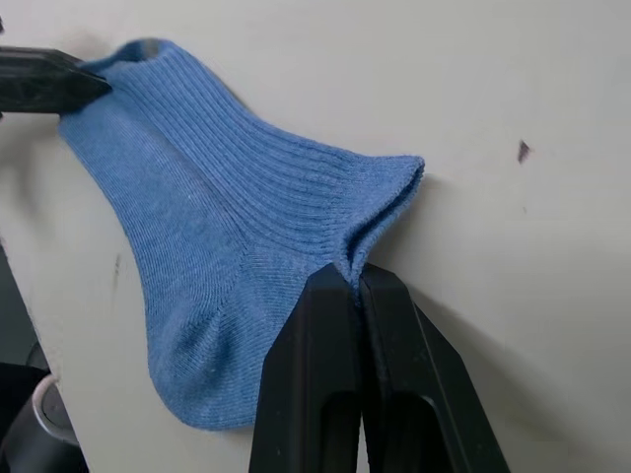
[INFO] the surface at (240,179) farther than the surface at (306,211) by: 0.8 inches.
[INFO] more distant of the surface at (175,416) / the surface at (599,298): The surface at (175,416).
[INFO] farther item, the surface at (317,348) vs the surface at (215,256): The surface at (215,256).
